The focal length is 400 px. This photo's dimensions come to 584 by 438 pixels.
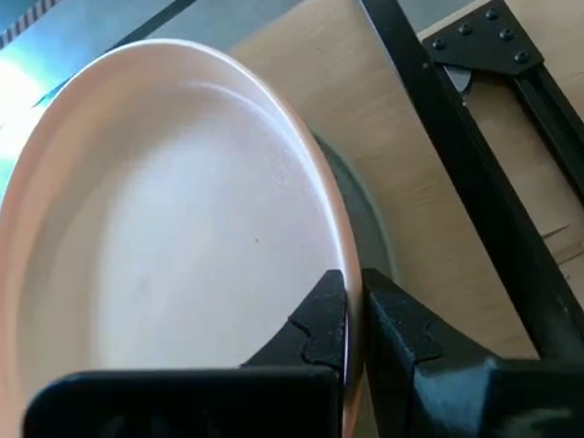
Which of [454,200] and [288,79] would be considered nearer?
[454,200]

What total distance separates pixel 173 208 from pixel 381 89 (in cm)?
10.3

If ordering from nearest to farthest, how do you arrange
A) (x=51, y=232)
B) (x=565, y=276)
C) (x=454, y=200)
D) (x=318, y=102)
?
1. (x=454, y=200)
2. (x=318, y=102)
3. (x=51, y=232)
4. (x=565, y=276)

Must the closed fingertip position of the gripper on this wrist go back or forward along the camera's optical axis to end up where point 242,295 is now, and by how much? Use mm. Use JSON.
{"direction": "forward", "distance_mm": 42}

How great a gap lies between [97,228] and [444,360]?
0.598ft

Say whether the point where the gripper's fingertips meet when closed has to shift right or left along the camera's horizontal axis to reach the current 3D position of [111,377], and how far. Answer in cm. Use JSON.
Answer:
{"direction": "left", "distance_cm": 3.3}

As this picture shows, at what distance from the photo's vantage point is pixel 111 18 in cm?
190.0

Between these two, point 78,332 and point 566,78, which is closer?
point 78,332

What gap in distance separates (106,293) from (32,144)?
0.255ft

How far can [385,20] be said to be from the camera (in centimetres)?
13.7

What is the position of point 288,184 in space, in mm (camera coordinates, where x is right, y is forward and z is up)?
(-1, 136, 12)

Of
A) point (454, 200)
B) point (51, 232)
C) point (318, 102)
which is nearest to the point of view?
point (454, 200)

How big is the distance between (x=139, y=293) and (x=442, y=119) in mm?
146

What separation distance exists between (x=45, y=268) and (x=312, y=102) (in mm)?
151

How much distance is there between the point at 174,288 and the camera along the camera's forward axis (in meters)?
0.172

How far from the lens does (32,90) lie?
205.4cm

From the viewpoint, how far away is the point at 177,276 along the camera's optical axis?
17.2 centimetres

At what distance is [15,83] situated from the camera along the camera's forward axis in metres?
2.124

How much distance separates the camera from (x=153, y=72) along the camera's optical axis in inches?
6.42

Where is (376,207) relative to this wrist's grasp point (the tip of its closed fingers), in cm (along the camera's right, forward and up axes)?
(1.7, 4.9, 2.3)

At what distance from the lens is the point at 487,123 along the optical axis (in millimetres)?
281

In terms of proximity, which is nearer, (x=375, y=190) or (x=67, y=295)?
(x=375, y=190)

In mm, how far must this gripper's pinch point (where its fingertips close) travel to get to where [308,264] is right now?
25

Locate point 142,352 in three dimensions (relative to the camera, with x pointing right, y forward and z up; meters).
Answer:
(-0.065, 0.176, -0.059)

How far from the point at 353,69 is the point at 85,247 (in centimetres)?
15.2

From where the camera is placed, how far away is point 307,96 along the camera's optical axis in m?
0.179

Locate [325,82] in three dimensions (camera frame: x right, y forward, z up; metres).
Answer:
(0.015, 0.177, 0.062)
